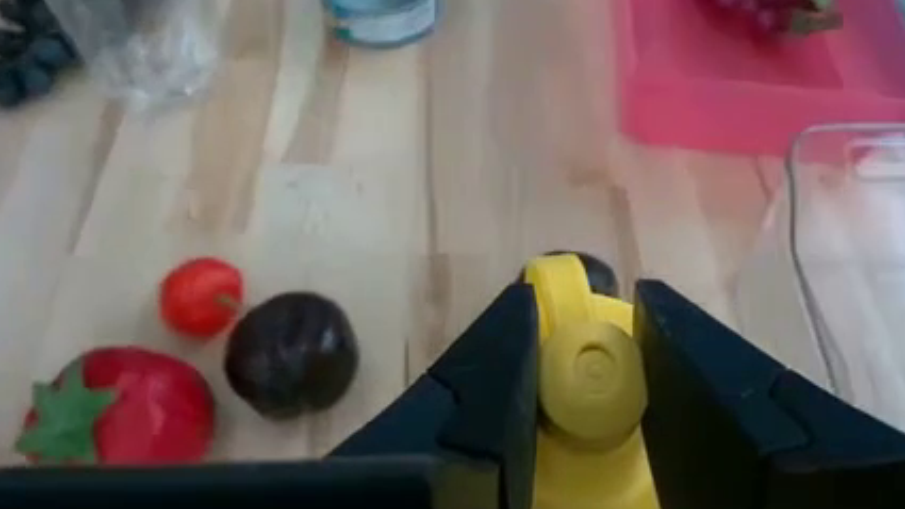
Prompt: i wonder if the dark plum at (292, 350) is wider than 40 mm
A) Yes B) No
Response: A

Prompt: Can you tell how far the dark plum at (292, 350) is from the camera?
A) 294 mm B) 69 mm C) 181 mm D) 112 mm
Response: A

